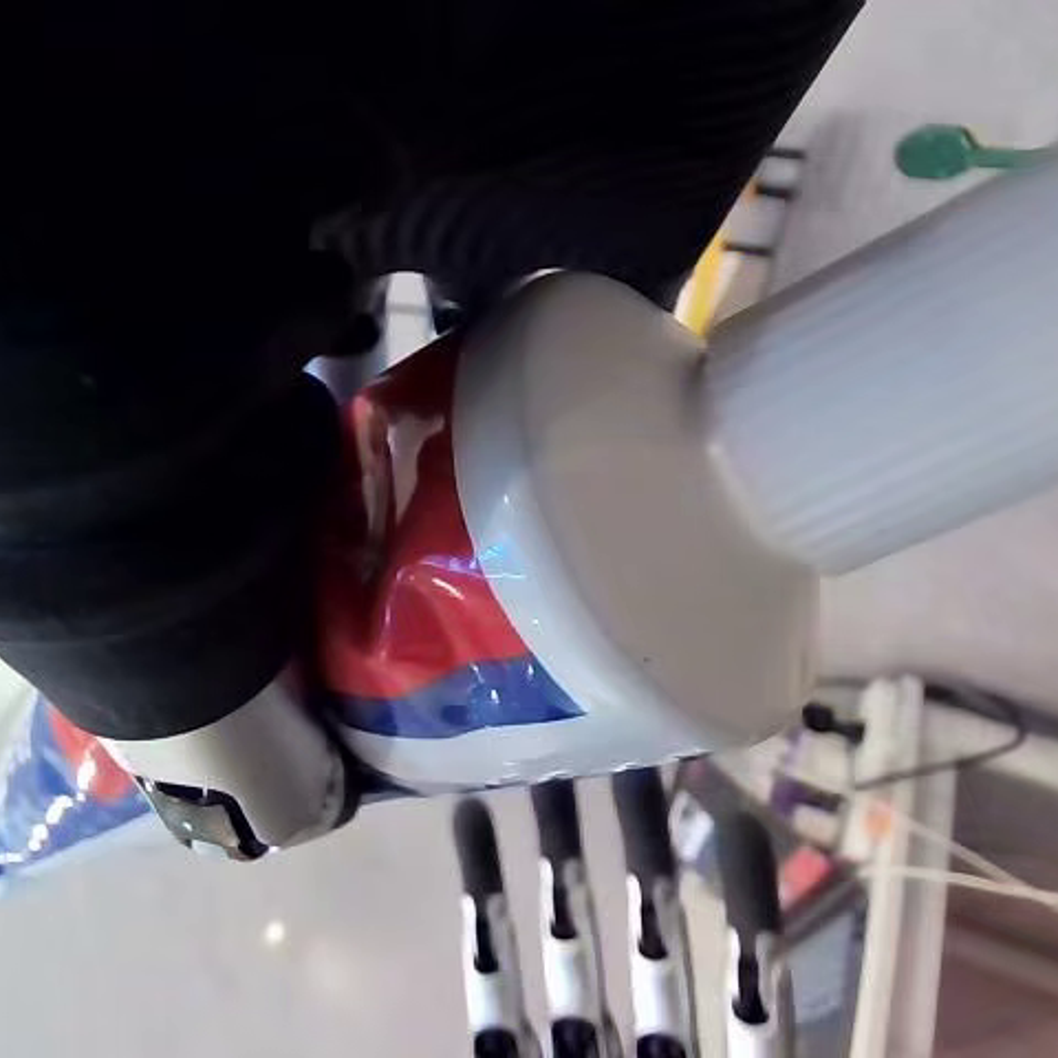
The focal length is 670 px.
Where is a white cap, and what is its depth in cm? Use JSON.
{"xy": [979, 358], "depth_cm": 5.6}
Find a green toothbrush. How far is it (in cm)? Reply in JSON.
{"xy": [935, 153], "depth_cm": 46.2}
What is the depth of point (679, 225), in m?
0.072
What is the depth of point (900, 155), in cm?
47.5
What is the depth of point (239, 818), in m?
0.087
